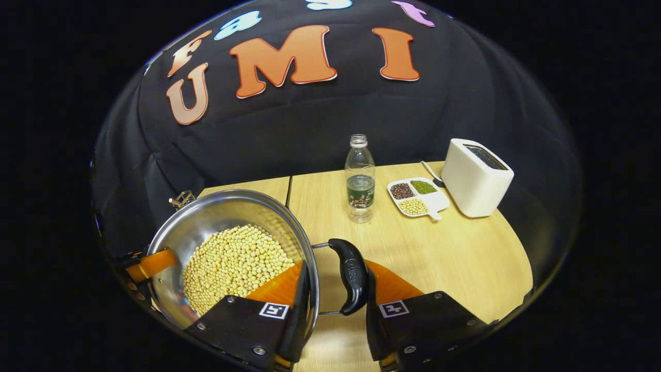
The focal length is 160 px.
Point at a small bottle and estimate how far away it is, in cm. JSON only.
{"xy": [359, 166], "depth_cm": 28.7}
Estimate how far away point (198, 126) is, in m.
0.453
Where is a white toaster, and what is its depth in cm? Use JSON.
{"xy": [469, 154], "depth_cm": 29.3}
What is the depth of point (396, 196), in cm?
42.4
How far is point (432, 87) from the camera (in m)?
0.440
